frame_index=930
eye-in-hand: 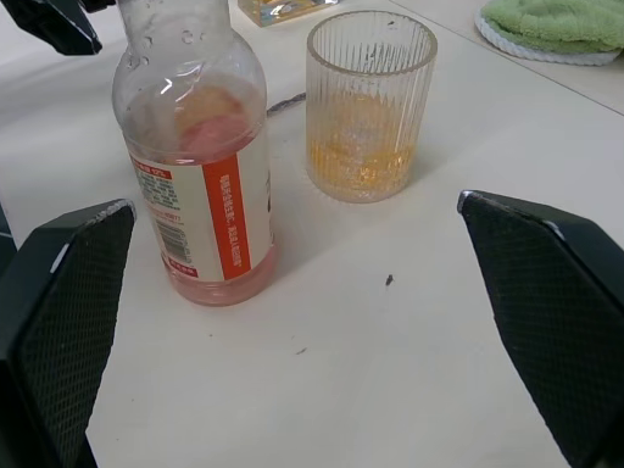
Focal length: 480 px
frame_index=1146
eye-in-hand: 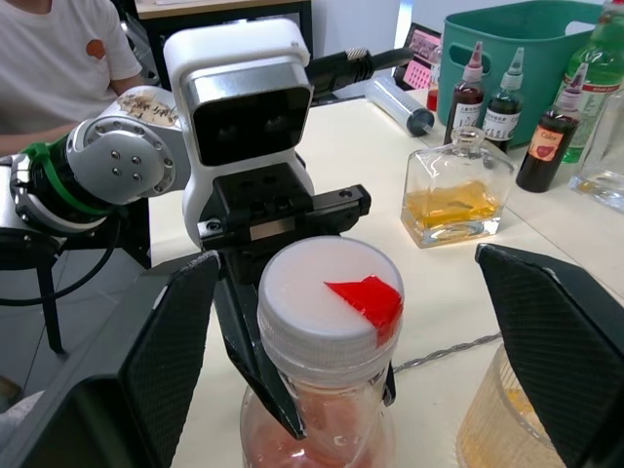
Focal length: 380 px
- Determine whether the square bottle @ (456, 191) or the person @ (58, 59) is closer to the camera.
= square bottle
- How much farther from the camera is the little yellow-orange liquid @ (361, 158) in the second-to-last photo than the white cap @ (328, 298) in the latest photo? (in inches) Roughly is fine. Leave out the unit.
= 7
